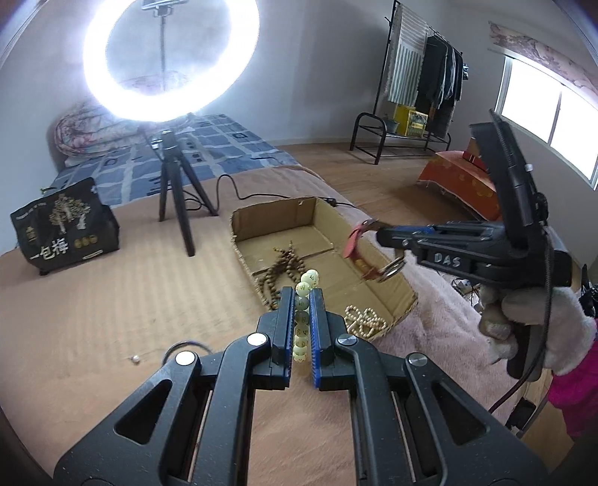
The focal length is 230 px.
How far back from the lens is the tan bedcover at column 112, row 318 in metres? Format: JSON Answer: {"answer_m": 0.23}
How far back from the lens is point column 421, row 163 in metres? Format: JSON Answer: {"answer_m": 2.05}
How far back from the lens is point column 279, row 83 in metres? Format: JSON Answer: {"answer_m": 1.46}
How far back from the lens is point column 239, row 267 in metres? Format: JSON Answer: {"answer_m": 0.35}
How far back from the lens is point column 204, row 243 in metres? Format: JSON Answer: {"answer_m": 0.38}
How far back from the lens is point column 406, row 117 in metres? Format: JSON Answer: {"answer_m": 1.74}
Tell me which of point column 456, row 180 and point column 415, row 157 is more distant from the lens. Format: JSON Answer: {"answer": "point column 415, row 157"}
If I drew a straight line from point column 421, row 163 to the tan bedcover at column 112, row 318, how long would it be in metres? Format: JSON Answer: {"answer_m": 2.52}
